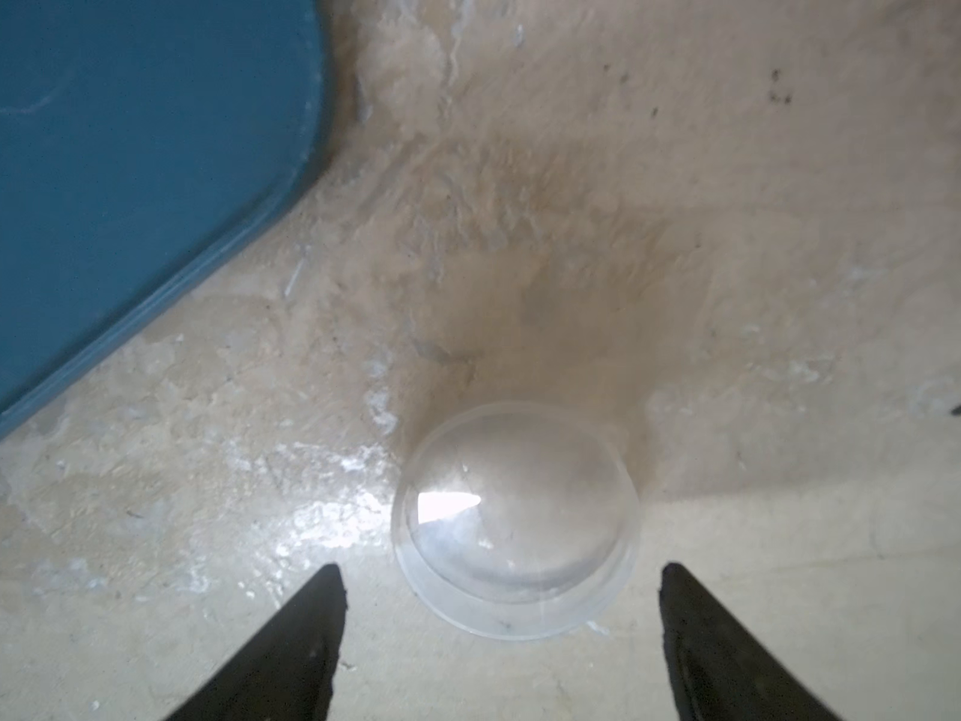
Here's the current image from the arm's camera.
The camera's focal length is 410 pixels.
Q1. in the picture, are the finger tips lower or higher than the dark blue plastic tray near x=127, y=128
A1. lower

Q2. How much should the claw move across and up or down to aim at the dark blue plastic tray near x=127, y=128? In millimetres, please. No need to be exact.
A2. left by 84, then up by 90

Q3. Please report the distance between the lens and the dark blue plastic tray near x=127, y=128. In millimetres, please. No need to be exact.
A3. 90

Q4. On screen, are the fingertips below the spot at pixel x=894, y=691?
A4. no

